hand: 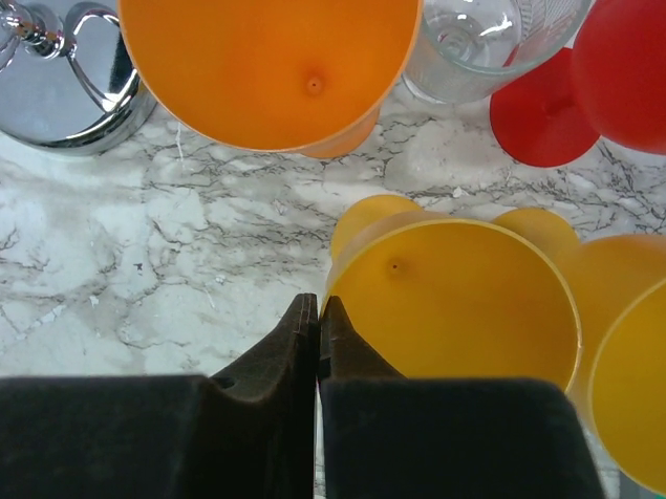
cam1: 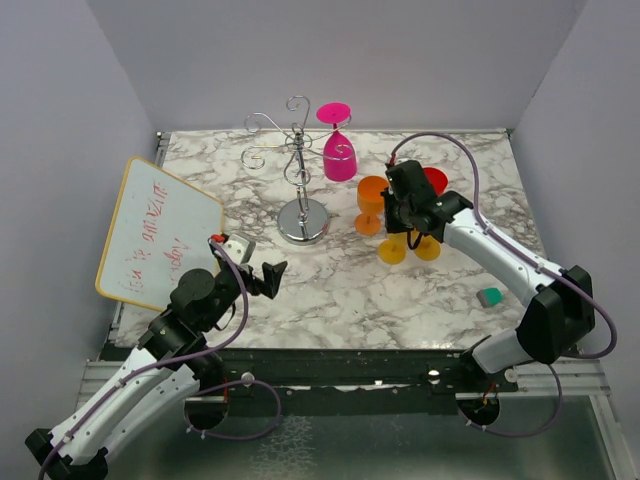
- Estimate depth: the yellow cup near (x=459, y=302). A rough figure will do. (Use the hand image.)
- I'd estimate 18 cm.
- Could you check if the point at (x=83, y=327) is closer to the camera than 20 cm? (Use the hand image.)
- no
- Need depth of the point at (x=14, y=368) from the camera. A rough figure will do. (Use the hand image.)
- Around 33 cm.
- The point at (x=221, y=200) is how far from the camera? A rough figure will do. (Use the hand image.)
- It's 29 cm away.
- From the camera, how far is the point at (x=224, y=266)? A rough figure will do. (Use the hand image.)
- Approximately 30 cm.
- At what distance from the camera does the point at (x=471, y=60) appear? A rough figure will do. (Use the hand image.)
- Roughly 26 cm from the viewpoint.
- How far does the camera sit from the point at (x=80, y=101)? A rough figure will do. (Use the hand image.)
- The point at (x=80, y=101) sits about 27 cm away.
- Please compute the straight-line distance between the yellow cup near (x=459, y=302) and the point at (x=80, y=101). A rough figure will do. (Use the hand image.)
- I'd say 26 cm.
